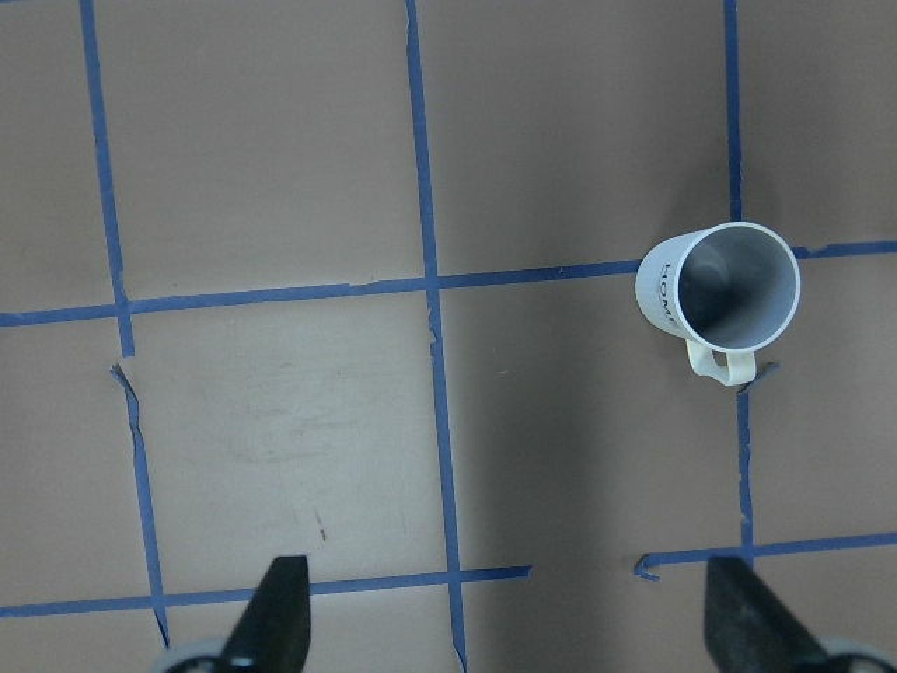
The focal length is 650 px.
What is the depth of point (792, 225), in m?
0.506
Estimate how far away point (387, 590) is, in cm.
52.9
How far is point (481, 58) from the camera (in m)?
0.490
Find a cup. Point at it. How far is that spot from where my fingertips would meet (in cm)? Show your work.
Where the fingertips would meet: at (502, 572), depth ≈ 16.0 cm
Cup: at (718, 286), depth ≈ 50.1 cm
Ahead = object depth - fingertip depth = 50.1 - 16.0 = 34.1 cm
Right of the fingertips ≈ 19.3 cm
Down from the fingertips ≈ -9.8 cm
Distance = sqrt(ahead^2 + right^2 + down^2) = sqrt(34.1^2 + 19.3^2 + (-9.8)^2) = 40.4 cm
